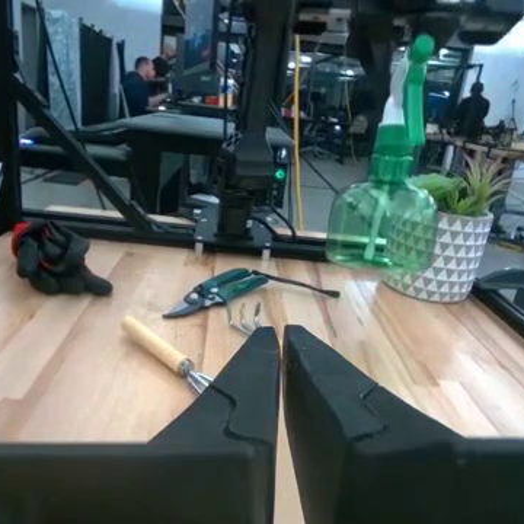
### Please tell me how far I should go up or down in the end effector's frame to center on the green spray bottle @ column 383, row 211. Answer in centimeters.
down: 2.8

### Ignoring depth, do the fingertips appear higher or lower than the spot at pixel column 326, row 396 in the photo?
higher

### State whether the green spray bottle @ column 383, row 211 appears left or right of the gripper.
right

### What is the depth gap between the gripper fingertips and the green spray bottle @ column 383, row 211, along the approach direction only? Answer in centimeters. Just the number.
23.7

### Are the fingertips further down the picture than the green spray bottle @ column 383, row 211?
yes

